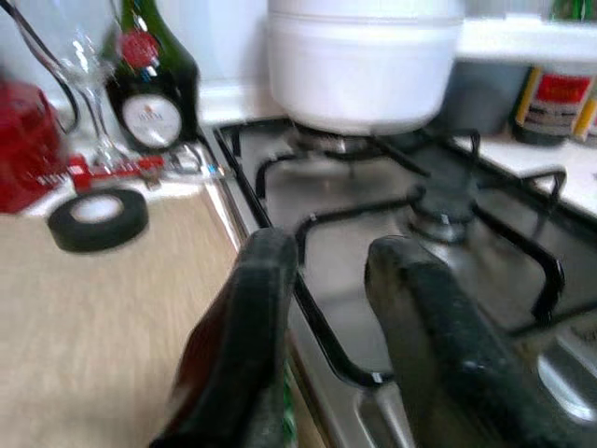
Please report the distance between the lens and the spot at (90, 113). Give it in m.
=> 0.367 metres.
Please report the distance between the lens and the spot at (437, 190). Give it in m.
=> 0.295 metres.
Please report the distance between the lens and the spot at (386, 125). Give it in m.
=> 0.342 metres.
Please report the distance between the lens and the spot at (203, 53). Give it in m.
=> 0.465 metres.
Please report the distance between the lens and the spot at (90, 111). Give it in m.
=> 0.347 metres.
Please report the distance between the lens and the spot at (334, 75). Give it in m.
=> 0.317 metres.
